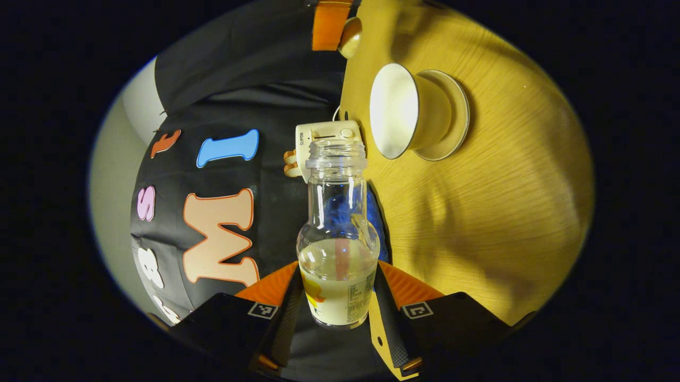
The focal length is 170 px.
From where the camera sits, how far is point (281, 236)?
18.17 inches

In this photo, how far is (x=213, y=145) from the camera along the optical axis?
526 millimetres

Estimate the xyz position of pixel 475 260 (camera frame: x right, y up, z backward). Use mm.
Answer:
(115, -63, -99)

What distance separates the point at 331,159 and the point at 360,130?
0.32 metres

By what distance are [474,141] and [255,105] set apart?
798 mm

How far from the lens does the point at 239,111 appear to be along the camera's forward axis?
0.58 meters

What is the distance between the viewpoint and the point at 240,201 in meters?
0.47

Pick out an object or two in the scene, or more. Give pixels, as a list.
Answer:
- yellow wooden table (504,201)
- white ceramic teacup (404,111)

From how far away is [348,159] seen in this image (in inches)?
3.72

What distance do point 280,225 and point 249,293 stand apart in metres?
0.41

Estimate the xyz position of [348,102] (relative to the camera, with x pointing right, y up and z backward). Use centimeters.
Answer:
(2.8, 34.2, -47.4)

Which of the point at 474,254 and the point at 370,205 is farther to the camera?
the point at 370,205

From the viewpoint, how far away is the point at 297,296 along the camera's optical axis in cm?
9.8

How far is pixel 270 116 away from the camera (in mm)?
580

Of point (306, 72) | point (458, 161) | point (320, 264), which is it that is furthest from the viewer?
point (306, 72)

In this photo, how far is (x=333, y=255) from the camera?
9.8 cm

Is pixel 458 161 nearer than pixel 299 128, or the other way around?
pixel 458 161

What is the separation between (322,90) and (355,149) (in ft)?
2.40
